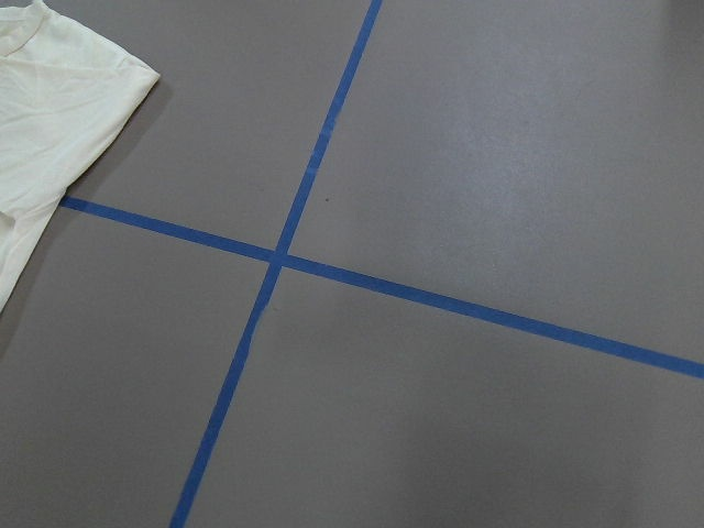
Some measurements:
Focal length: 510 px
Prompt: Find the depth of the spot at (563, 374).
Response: 34.4cm.

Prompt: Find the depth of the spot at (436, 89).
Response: 42.8cm.

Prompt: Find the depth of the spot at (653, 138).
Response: 39.8cm.

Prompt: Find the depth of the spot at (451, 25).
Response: 45.0cm.

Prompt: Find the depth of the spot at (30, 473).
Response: 34.7cm.

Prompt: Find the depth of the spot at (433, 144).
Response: 41.1cm.

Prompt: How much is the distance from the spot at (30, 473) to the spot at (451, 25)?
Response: 48.1cm.

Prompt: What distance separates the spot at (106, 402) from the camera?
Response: 36.0cm.

